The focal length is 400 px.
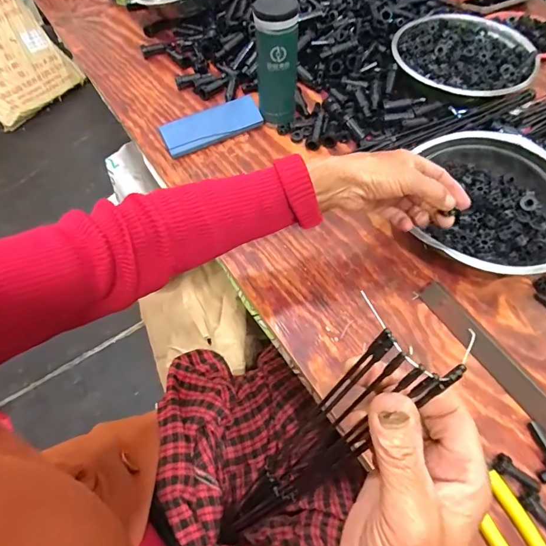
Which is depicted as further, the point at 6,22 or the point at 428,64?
the point at 6,22

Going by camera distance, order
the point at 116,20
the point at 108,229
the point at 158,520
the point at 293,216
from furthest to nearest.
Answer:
the point at 116,20 > the point at 158,520 > the point at 293,216 > the point at 108,229

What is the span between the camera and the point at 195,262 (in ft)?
1.307

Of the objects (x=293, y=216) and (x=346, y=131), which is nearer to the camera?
(x=293, y=216)

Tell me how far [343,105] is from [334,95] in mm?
25

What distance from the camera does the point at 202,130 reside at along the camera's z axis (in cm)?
60.8

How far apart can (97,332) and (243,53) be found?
3.186ft

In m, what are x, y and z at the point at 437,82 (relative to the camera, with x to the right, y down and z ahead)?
(0.254, -0.298, 0.599)

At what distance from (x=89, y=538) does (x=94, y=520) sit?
0.41 inches

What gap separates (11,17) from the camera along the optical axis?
72.08 inches

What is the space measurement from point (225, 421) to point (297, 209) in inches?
12.38

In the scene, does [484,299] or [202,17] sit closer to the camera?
[484,299]

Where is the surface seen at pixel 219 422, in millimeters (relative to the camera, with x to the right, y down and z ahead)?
(-71, 194, 542)

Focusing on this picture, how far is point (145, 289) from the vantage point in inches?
14.92

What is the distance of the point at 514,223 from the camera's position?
48.5 cm

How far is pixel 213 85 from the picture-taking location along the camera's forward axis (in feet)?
2.235

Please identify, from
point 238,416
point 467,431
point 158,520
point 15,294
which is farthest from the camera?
point 238,416

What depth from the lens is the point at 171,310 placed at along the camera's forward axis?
102.6 cm

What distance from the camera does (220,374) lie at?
603 mm

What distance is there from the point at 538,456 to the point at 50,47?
249.5 centimetres

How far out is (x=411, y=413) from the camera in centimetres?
20.4

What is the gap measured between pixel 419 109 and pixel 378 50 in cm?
16.6

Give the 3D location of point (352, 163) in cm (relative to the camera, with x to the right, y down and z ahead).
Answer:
(7.6, -10.8, 37.9)
